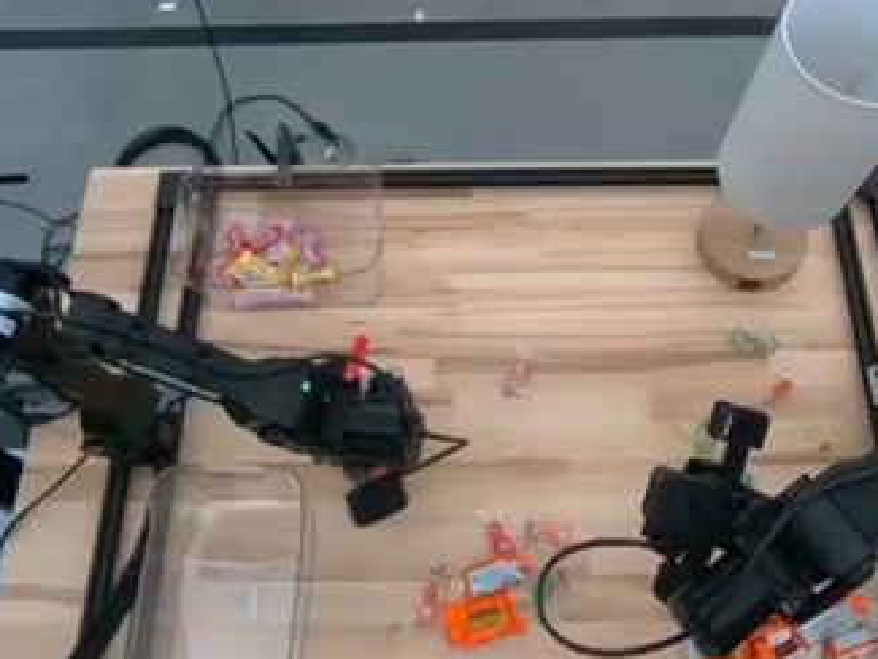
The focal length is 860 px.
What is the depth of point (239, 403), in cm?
75.3
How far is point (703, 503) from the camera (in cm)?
70.9
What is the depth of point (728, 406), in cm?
74.4
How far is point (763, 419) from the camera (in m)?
0.754
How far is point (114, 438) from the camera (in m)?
0.892
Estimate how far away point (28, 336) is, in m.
0.708
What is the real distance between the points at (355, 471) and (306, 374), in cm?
19.4
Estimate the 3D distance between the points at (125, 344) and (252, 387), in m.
0.112
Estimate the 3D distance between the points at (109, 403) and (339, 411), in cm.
24.9
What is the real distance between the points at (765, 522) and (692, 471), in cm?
10.6
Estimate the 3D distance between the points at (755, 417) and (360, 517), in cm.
42.6
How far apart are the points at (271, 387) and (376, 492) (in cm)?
20.9
